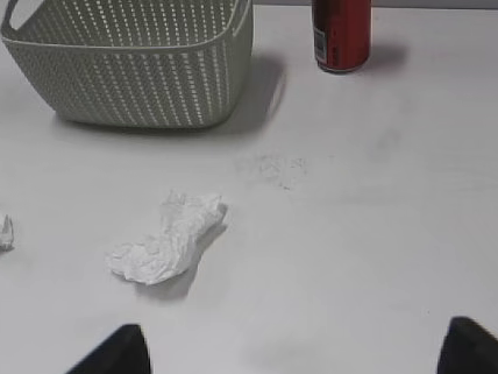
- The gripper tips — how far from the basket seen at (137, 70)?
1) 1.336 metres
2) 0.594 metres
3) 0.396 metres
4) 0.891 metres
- 3)
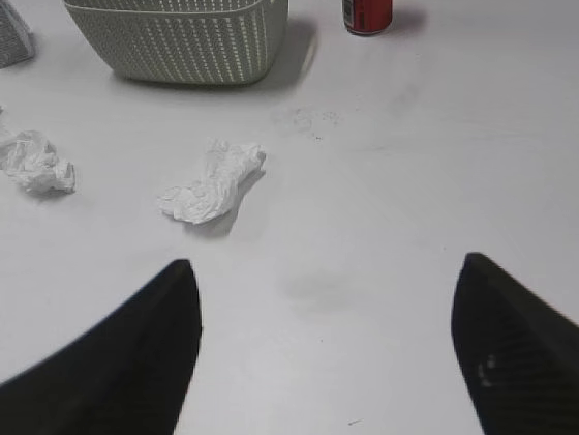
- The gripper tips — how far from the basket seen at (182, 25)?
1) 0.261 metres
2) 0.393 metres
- 2)
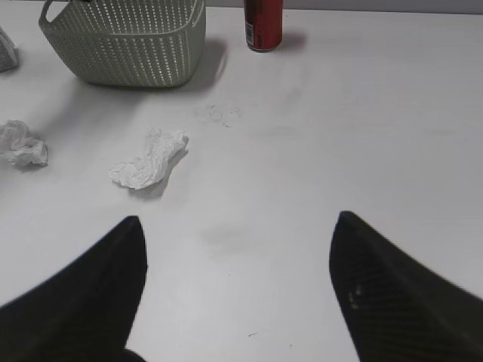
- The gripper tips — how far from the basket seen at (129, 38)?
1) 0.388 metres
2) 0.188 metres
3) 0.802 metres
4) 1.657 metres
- 1)
